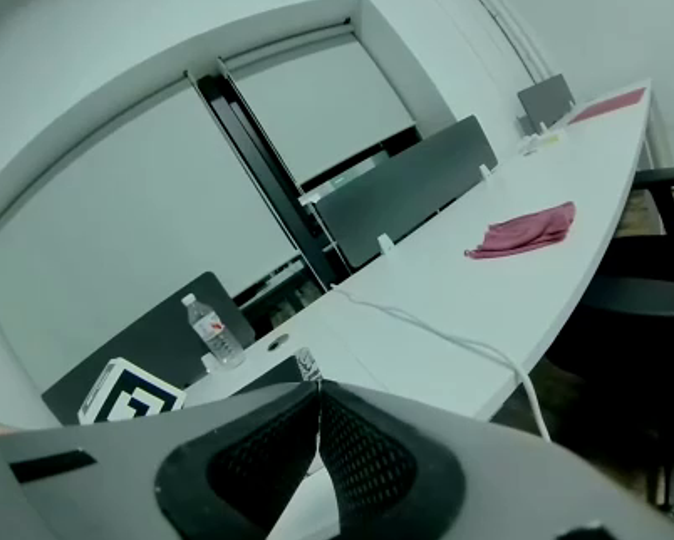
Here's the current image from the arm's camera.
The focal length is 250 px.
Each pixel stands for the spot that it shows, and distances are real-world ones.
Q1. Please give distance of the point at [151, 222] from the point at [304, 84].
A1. The distance from the point at [151, 222] to the point at [304, 84] is 86.1 cm.

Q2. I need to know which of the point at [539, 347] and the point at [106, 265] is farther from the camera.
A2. Seen from the camera, of the point at [539, 347] and the point at [106, 265] the further one is the point at [106, 265].

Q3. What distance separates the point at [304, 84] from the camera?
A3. Measured from the camera, the point at [304, 84] is 95.7 cm away.

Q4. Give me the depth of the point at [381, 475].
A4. The point at [381, 475] appears at a camera distance of 6.3 cm.

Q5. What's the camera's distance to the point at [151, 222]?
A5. Looking through the camera, the point at [151, 222] is about 74.4 cm away.

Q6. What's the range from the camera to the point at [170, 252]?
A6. Relative to the camera, the point at [170, 252] sits at a depth of 77.1 cm.

